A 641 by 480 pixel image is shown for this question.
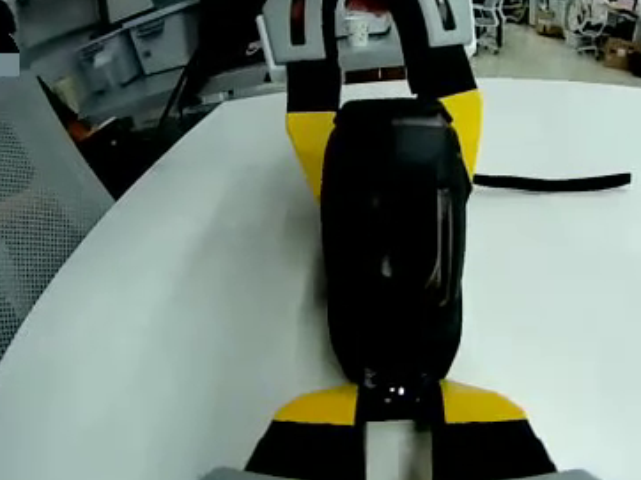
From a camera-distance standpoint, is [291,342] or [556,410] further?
[291,342]

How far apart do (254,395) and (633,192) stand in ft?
0.86

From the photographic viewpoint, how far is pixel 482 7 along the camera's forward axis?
3.24 m

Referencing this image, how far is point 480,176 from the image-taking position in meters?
0.22

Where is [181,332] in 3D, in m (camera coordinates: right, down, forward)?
(-0.070, 0.045, 0.173)

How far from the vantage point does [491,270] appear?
168 mm

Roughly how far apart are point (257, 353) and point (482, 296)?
0.338 ft

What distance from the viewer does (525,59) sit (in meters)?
3.35

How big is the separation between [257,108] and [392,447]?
0.41m

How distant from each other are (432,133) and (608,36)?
520.9 cm

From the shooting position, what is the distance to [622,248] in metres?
0.15

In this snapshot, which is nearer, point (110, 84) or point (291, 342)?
point (291, 342)

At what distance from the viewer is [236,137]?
1.203ft

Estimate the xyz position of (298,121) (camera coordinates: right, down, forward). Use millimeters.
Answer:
(-10, -48, 148)

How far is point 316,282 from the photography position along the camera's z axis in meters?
0.18

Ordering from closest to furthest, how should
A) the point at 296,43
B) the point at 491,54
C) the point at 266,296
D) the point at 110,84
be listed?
the point at 296,43, the point at 266,296, the point at 110,84, the point at 491,54

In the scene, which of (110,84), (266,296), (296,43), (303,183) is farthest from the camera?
(110,84)

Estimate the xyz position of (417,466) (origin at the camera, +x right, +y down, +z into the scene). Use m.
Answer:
(0.027, 0.076, 0.106)

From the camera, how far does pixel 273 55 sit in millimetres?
146

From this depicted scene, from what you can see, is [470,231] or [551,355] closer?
[551,355]

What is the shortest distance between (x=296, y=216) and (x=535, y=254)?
0.14 m

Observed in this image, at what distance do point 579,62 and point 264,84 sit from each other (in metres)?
4.13

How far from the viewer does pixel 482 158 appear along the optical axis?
254 mm
